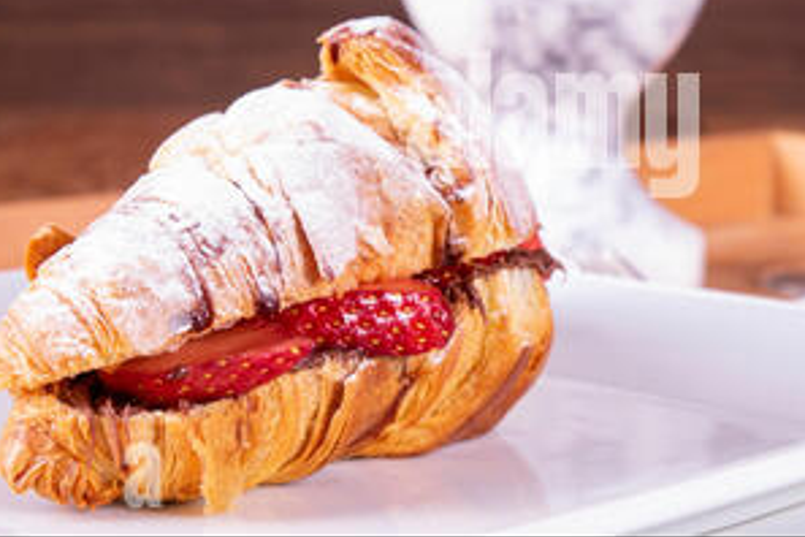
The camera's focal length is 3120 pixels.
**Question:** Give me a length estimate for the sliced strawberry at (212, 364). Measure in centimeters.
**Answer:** 4.2 cm

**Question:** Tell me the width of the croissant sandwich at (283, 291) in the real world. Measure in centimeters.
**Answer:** 7.7 cm

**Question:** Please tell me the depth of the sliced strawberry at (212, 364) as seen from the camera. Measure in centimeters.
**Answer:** 62.5 cm

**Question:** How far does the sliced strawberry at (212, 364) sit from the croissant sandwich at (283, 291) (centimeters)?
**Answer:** 2.1 cm

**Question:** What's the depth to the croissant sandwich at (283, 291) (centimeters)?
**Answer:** 63.1 cm

